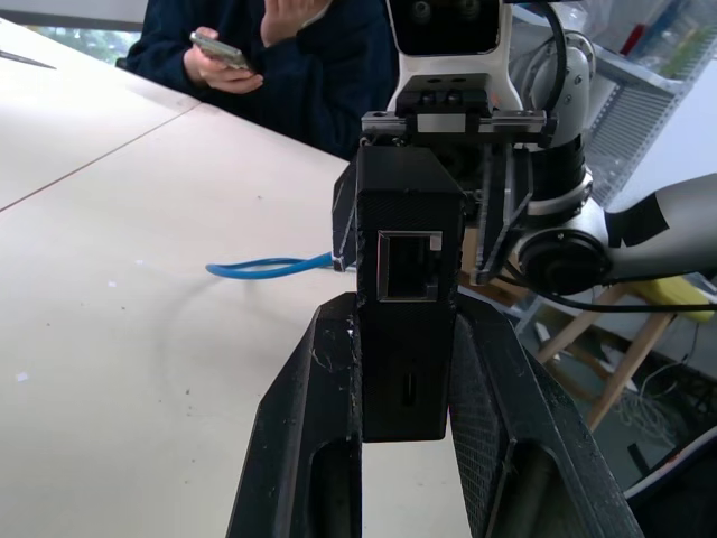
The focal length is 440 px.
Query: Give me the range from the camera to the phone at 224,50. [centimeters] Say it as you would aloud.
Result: Fifty-nine centimetres
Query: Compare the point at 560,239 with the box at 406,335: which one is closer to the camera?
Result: The box at 406,335
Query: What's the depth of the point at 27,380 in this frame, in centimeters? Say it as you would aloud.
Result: Twenty-three centimetres
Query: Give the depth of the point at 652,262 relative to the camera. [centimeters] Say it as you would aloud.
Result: Thirty-one centimetres
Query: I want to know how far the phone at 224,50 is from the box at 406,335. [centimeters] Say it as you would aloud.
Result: Sixty-two centimetres
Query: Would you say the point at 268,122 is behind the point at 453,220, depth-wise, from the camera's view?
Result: Yep
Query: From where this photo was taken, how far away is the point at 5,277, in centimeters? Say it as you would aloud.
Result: Twenty-seven centimetres
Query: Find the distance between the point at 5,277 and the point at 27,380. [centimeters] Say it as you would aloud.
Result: Nine centimetres
